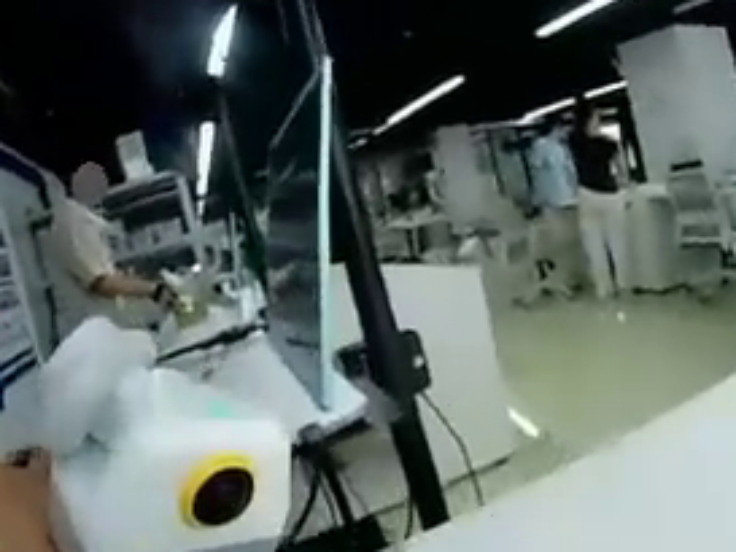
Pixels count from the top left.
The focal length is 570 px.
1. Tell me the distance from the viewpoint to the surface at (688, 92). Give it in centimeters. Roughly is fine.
Looks like 435 centimeters.
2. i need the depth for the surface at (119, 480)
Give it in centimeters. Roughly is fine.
About 14 centimeters.
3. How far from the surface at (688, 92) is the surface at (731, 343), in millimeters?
About 2956 millimeters.
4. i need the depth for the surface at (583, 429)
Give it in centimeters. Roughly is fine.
209 centimeters from the camera.
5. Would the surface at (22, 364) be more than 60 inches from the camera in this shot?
yes
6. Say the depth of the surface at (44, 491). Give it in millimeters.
Roughly 187 millimeters from the viewpoint.
